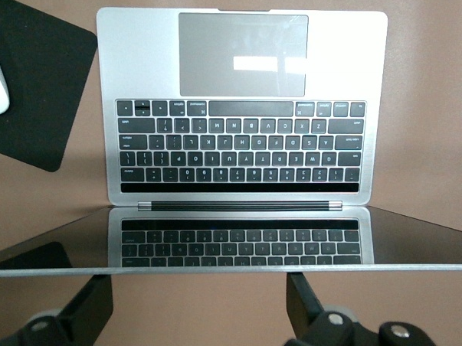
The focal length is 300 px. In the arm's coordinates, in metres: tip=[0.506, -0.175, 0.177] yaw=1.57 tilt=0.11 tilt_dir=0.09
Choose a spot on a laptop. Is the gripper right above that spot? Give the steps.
Laptop: at (241, 114)
Where the gripper would land: (202, 259)
Offset right in the picture ~ 0.039 m
Offset up in the picture ~ 0.084 m
Picture right, in the arm's axes = (cos(yaw), sin(yaw)) = (cos(1.57), sin(1.57)) = (0.001, 1.000)
Picture up, in the arm's axes = (-sin(yaw), cos(yaw)) = (-1.000, 0.001)
Move = offset right * picture right + offset up * picture up = 0.039 * (0.001, 1.000) + 0.084 * (-1.000, 0.001) = (-0.084, 0.039) m
Goal = tip + move = (0.506, -0.175) + (-0.084, 0.039) = (0.422, -0.136) m
Length of the move = sqrt((-0.084)**2 + 0.039**2) = 0.093 m
Lined up (within 0.02 m)? 0.093 >= 0.02, so no
